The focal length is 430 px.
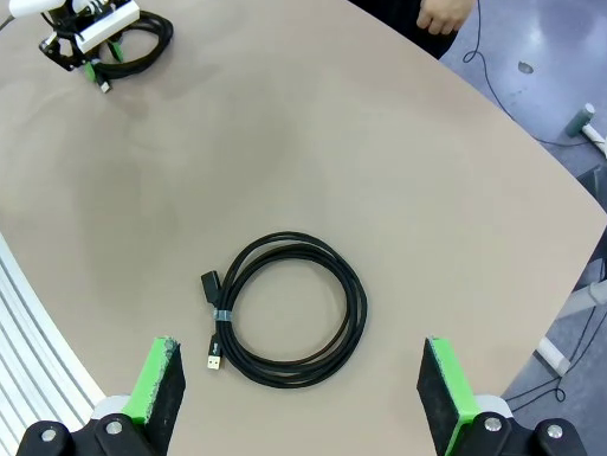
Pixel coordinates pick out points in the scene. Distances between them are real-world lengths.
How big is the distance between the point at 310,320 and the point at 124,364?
7.92 inches

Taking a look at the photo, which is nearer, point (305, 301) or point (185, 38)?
point (305, 301)

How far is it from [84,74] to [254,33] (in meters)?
0.257

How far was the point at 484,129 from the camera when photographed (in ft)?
1.724

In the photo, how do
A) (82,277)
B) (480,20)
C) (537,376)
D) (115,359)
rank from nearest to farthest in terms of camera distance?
(115,359) → (82,277) → (537,376) → (480,20)

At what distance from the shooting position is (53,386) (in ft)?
1.728

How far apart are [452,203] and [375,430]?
268 millimetres

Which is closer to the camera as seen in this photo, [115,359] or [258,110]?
[115,359]

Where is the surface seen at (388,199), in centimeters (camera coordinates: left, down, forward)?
(-9.7, -3.3, 48.4)

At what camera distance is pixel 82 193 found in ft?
1.571

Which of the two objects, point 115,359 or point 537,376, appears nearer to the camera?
point 115,359

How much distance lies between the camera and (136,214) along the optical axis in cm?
46.9

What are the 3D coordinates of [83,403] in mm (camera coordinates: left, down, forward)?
(312, 247, 520)

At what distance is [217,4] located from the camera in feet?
1.977

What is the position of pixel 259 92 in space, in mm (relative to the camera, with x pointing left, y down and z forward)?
(55, -174, 535)

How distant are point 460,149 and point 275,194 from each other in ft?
0.785

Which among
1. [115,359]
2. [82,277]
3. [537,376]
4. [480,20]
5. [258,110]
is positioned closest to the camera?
[115,359]

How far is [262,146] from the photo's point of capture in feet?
1.656

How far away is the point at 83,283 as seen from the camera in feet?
1.436

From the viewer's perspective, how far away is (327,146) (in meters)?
0.507

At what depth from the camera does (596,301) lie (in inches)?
34.45

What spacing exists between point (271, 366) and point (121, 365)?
0.525 ft

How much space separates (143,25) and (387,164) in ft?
1.380
